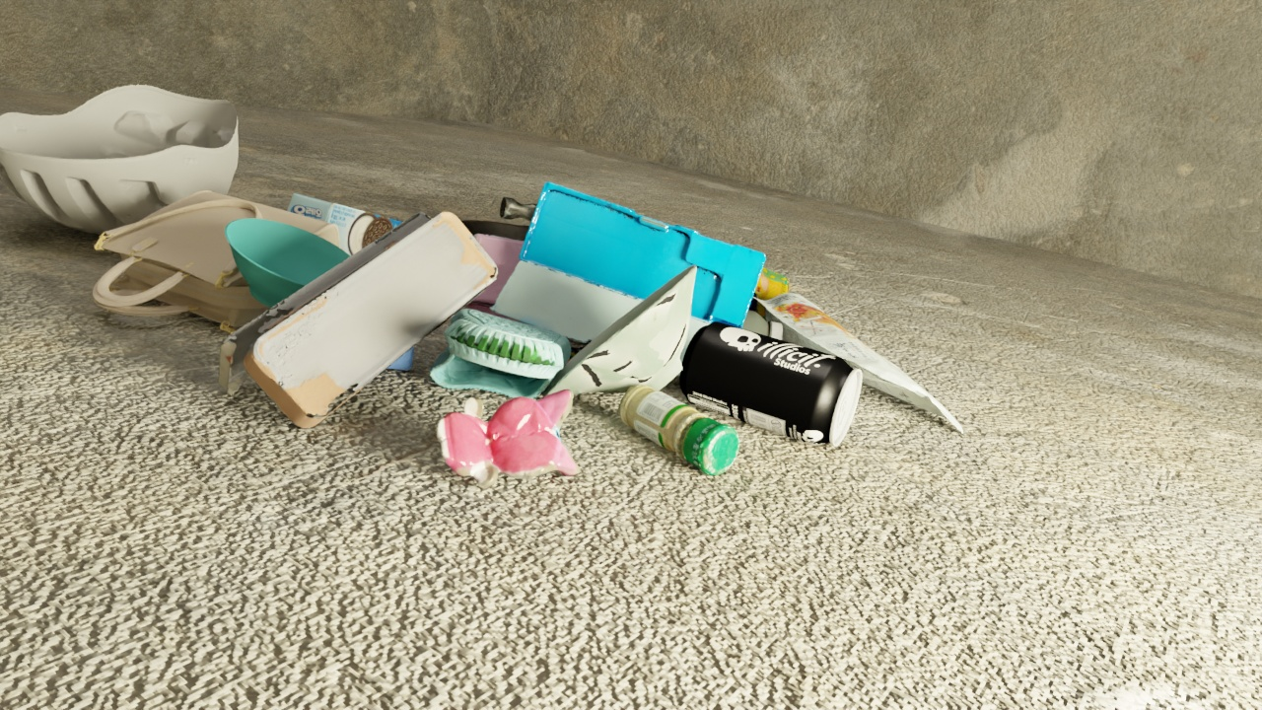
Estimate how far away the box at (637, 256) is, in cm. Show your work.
Opposite edges: (521, 243), (745, 318)
Actual span: about 24.3 cm
Span in the image = sqrt((745 - 521)^2 + (318 - 243)^2) = 236 px
Focal length: about 900 px
Distance = focal length * actual span / span in the image = 900 * 24.3 / 236 = 92.7 cm
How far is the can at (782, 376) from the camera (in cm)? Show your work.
Opposite edges: (683, 359), (855, 409)
Actual span: about 16.0 cm
Span in the image = sqrt((855 - 683)^2 + (409 - 359)^2) = 179 px
Distance = focal length * actual span / span in the image = 900 * 16.0 / 179 = 80.4 cm
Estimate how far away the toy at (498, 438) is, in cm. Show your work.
Opposite edges: (436, 428), (566, 416)
Actual span: about 9.1 cm
Span in the image = sqrt((566 - 436)^2 + (428 - 416)^2) = 131 px
Distance = focal length * actual span / span in the image = 900 * 9.1 / 131 = 62.5 cm
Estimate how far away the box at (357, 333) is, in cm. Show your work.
Opposite edges: (228, 393), (454, 214)
Actual span: about 22.9 cm
Span in the image = sqrt((454 - 228)^2 + (393 - 214)^2) = 288 px
Distance = focal length * actual span / span in the image = 900 * 22.9 / 288 = 71.6 cm
